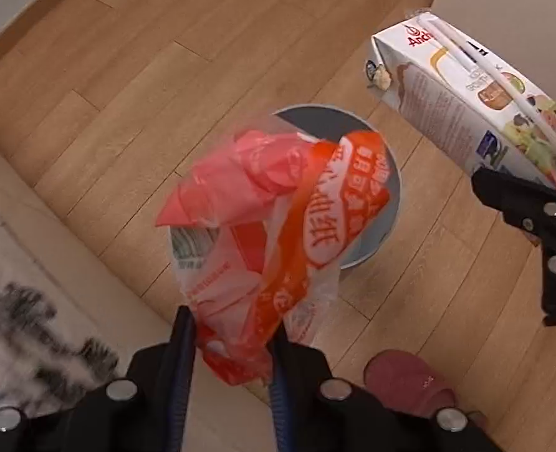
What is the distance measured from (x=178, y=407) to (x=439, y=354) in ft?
2.327

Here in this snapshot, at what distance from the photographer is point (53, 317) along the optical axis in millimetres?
204

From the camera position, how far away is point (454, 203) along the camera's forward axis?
737 millimetres

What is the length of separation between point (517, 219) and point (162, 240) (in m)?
0.651

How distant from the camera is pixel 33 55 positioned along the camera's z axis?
0.803 metres

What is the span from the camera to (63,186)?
2.342 feet

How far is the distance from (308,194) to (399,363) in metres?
0.630

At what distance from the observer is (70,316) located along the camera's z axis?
23.0 cm

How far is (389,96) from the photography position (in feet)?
0.543

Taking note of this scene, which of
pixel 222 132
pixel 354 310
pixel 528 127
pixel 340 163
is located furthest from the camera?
pixel 222 132

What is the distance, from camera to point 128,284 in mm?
672

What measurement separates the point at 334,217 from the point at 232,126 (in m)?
0.699

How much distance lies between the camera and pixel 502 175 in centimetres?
13.0

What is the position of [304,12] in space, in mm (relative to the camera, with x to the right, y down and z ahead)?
(79, -527, 841)

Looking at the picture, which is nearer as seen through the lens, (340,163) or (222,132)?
(340,163)

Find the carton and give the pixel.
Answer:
(477, 106)

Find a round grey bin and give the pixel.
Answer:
[359, 242]

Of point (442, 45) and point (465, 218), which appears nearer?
point (442, 45)

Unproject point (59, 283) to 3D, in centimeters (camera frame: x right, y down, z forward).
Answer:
(-19.8, 5.4, 30.5)
